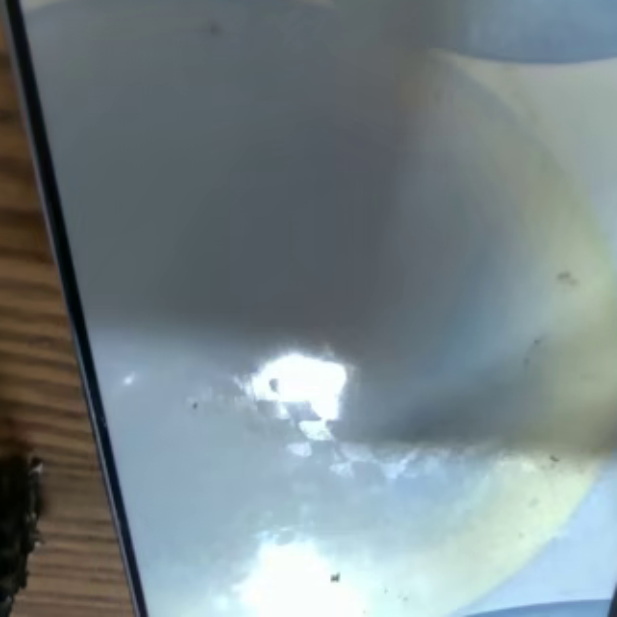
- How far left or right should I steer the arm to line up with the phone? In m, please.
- Right 0.007 m.
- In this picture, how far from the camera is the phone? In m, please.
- 0.064 m.
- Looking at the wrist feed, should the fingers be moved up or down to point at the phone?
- Up.
